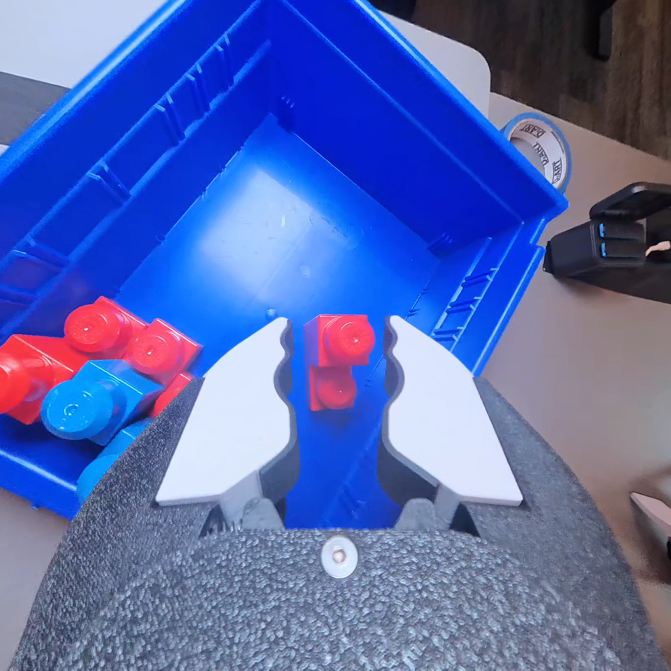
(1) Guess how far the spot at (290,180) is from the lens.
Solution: That's 24.4 centimeters.
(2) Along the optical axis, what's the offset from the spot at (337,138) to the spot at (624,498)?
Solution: 13.1 centimeters.
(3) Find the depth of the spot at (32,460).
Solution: The spot at (32,460) sits about 15.5 centimeters away.
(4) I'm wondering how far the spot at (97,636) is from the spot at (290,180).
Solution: Roughly 25.9 centimeters in a straight line.
